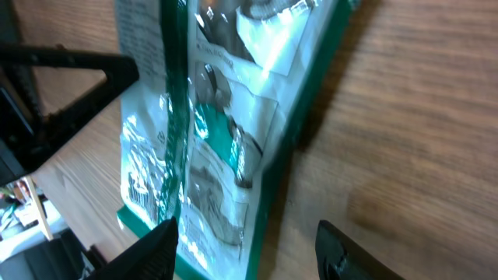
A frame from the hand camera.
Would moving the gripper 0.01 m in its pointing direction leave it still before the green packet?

yes

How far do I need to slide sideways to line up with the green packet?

0.005 m to the left

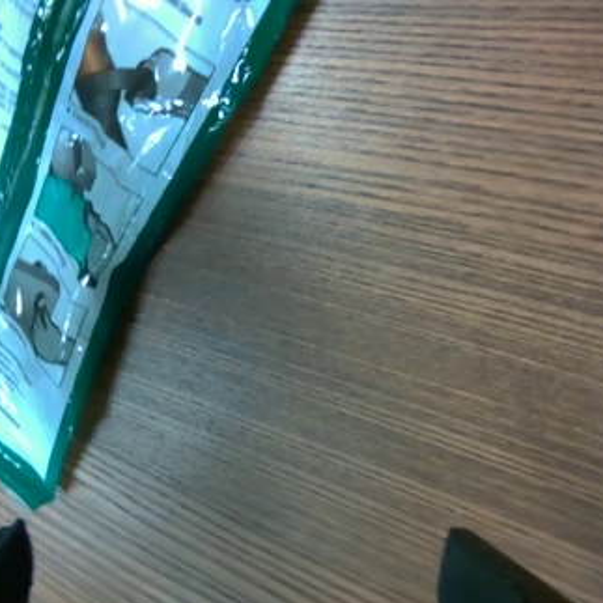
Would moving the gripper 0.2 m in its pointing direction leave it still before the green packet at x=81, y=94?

no

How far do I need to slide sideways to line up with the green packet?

0.054 m to the left

